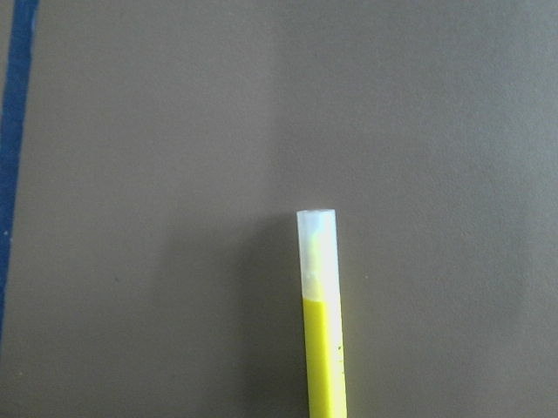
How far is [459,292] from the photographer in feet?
0.568

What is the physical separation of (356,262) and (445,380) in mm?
66

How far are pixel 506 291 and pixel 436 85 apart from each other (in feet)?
0.305

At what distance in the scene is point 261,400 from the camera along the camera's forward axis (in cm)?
17.6

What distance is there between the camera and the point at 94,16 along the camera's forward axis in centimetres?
16.5

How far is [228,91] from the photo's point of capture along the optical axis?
6.60 inches

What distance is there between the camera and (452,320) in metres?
0.174

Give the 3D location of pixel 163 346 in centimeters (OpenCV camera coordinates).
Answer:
(-5.0, 6.0, 17.4)

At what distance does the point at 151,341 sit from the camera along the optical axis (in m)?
0.174

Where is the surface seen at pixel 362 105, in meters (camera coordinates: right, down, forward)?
(0.034, -0.043, 0.169)

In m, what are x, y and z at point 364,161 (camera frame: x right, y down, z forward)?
(0.035, -0.019, 0.170)

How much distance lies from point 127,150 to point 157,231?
36 mm

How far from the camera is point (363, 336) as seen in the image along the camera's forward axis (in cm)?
17.4

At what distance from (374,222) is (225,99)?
0.081 m

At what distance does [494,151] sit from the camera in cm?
17.0

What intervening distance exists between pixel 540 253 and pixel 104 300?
0.617 feet

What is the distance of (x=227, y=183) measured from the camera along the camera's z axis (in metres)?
0.170

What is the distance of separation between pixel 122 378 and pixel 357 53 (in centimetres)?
17.1
